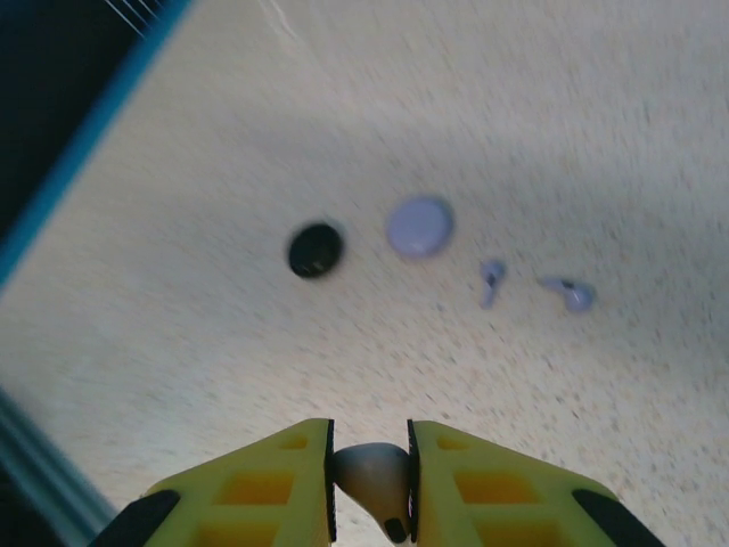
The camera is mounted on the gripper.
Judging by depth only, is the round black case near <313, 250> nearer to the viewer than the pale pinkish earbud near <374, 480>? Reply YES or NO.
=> NO
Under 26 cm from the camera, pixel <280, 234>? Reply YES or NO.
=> NO
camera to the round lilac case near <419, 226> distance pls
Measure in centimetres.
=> roughly 33 cm
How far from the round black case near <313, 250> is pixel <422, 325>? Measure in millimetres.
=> roughly 107 mm
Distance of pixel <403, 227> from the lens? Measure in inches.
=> roughly 13 in
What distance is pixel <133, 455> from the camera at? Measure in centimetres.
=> roughly 38 cm
